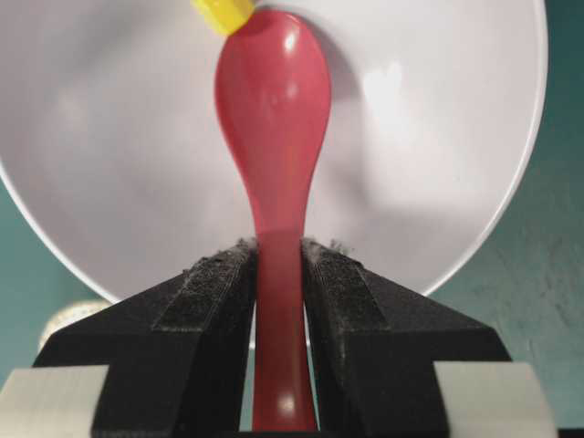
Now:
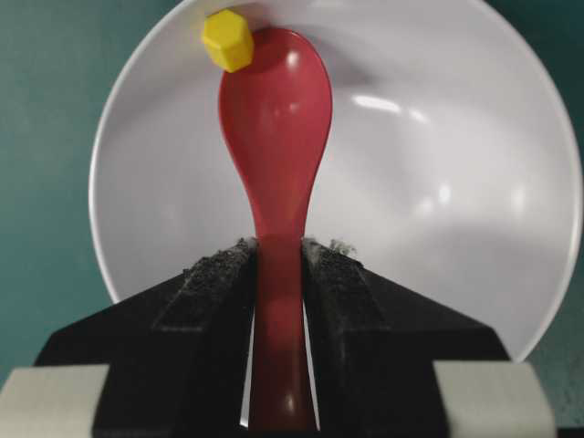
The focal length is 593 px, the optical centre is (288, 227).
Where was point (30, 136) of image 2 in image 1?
out of view
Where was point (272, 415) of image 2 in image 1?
moved
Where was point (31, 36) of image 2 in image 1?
out of view
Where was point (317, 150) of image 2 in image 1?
moved
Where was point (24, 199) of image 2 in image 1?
out of view
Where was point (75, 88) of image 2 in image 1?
out of view
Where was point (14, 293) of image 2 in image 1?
out of view
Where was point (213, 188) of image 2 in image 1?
[143, 32]
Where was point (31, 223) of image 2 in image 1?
out of view
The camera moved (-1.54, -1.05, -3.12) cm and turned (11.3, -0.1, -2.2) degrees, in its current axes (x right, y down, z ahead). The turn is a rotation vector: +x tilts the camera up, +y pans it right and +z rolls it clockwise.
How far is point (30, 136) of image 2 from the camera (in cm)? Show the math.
Same point in image 1: out of view, so can't triangulate
Depth: about 26.0 cm
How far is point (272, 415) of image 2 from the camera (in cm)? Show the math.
Same point in image 1: it moved, so can't triangulate
Depth: about 14.2 cm
